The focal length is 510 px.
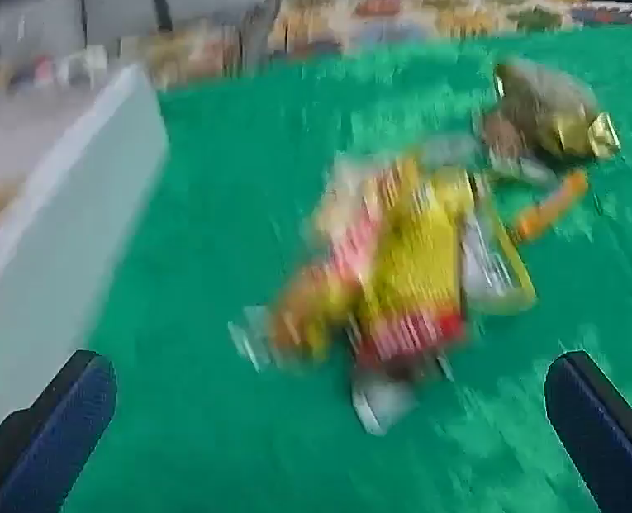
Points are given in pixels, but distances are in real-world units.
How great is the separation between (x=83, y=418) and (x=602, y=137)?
0.493m

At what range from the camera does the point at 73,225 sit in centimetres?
35.5

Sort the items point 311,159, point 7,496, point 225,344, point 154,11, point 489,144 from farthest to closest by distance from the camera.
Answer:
point 154,11
point 311,159
point 489,144
point 225,344
point 7,496

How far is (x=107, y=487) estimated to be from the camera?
0.830 feet

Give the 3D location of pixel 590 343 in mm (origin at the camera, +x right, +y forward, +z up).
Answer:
(174, 290, -59)

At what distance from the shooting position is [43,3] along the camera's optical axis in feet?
4.357

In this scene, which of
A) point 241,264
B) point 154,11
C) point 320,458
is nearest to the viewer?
point 320,458

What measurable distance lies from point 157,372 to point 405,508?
0.187 metres

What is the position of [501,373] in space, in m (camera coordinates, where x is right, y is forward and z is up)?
(0.110, 0.288, -0.072)

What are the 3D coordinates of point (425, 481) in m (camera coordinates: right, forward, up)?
(0.054, 0.239, -0.116)

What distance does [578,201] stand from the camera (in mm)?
421

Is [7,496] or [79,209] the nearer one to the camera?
[7,496]

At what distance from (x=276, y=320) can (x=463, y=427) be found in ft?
0.446

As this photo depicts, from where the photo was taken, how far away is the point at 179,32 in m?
1.313

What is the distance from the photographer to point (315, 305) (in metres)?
0.308

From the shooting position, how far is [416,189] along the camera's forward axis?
13.79 inches

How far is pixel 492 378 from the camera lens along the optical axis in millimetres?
287

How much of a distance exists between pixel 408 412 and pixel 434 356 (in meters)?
0.037

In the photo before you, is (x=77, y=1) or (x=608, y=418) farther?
(x=77, y=1)

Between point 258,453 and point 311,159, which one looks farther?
point 311,159

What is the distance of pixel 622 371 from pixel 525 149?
9.97 inches

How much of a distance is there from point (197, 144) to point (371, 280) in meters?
0.447

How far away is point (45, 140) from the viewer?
0.522 metres
